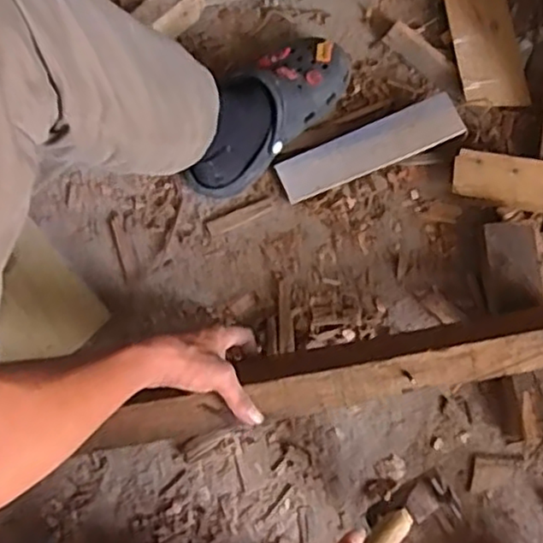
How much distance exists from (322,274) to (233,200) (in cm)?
14.3

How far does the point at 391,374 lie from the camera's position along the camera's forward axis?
2.162 ft

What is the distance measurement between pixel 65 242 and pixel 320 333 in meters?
0.32

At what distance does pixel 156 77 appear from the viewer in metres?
0.57

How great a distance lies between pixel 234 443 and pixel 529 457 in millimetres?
328

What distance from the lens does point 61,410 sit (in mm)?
474

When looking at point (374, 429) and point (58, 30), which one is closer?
point (58, 30)

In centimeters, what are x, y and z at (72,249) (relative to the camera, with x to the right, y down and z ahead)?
(-22.9, -3.0, 81.1)

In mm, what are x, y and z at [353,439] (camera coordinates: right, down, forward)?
(94, 184, 758)

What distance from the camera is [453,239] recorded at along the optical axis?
0.80 meters

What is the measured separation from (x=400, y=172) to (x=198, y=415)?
377 millimetres

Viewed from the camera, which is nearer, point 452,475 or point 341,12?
point 452,475

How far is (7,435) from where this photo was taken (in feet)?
1.40

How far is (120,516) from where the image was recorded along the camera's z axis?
746 millimetres

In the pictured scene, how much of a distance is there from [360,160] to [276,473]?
1.213 ft

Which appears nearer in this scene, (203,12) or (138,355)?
(138,355)

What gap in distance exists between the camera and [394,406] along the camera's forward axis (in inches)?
30.08

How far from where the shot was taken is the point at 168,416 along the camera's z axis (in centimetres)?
66.6

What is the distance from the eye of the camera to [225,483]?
0.75 meters

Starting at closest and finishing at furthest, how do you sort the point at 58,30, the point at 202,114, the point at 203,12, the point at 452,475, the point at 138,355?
the point at 58,30 < the point at 138,355 < the point at 202,114 < the point at 452,475 < the point at 203,12

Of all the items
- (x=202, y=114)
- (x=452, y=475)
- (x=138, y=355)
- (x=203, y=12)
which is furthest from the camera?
(x=203, y=12)

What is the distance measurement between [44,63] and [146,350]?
0.841ft

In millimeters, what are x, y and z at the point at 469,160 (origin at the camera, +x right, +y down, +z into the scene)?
(245, -136, 777)
